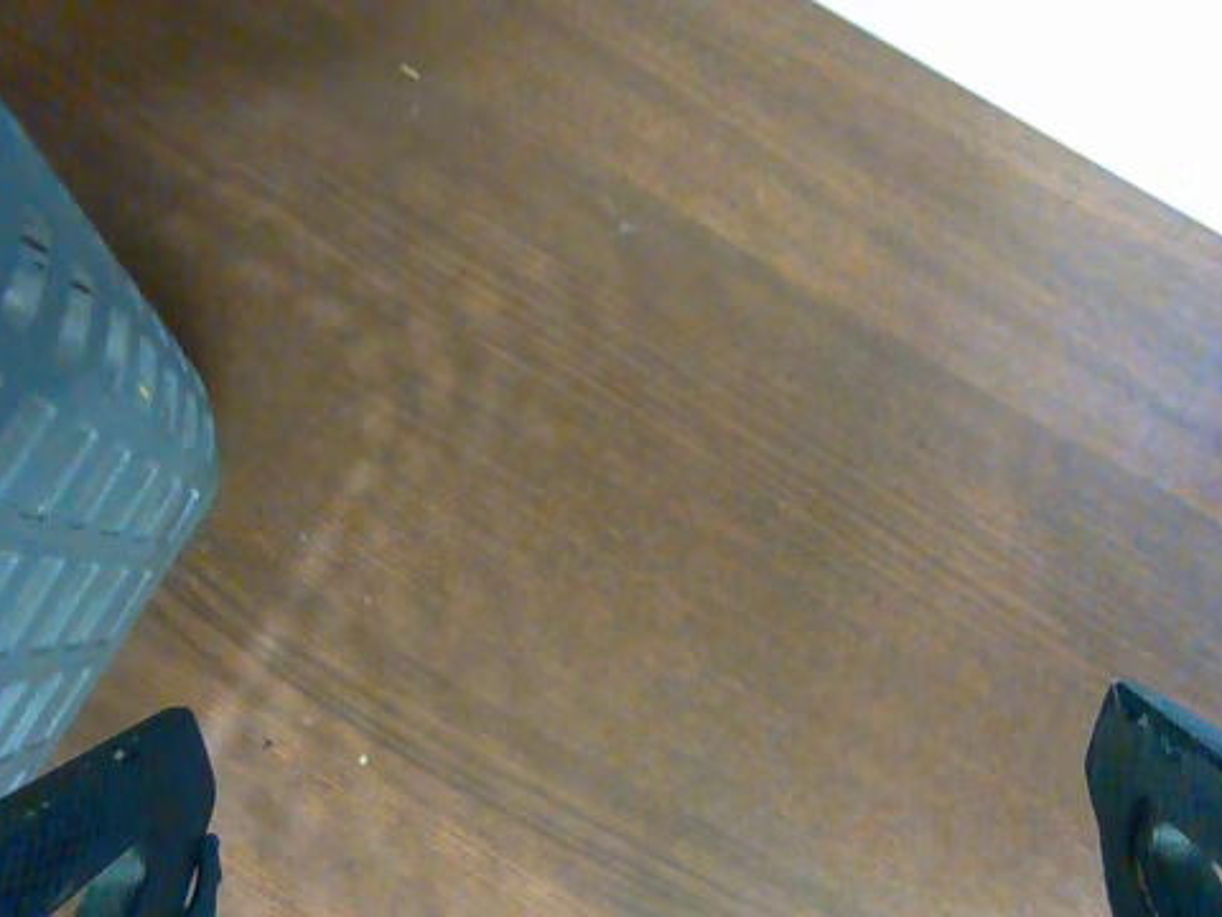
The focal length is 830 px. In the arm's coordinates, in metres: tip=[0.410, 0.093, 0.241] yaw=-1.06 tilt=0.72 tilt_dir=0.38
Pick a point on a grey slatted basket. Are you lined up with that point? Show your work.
Grey slatted basket: at (14, 431)
Going straight down, the gripper lands at: (555, 695)
Gap right in the image: about -0.126 m
Gap up in the image: about 0.058 m
Image right, in the arm's axes = (cos(yaw), sin(yaw)) = (cos(-1.06), sin(-1.06)) = (0.489, -0.872)
Image up, in the arm's axes = (-sin(yaw), cos(yaw)) = (0.872, 0.489)
Move = gap right * image right + gap up * image up = -0.126 * (0.489, -0.872) + 0.058 * (0.872, 0.489) = (-0.011, 0.138) m
Target = tip + move = (0.410, 0.093) + (-0.011, 0.138) = (0.399, 0.231) m
Distance to move = sqrt((-0.011)^2 + 0.138^2) = 0.138 m
Lined up (within 0.02 m)? 0.138 >= 0.02, so no
